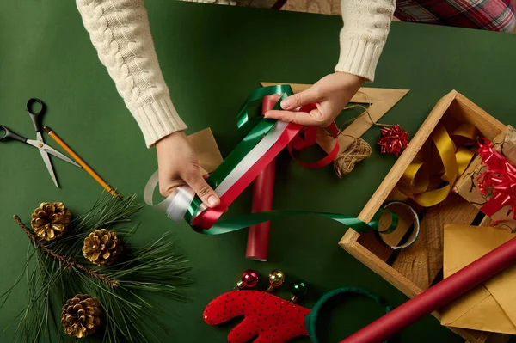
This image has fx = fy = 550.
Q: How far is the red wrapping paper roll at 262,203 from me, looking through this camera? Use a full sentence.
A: The range from the camera to the red wrapping paper roll at 262,203 is 0.923 m.
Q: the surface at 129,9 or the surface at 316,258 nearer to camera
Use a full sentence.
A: When the surface at 129,9 and the surface at 316,258 are compared by distance to the camera, the closer is the surface at 129,9.
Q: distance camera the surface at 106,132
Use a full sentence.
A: As far as I can tell, the surface at 106,132 is 0.934 m from the camera.
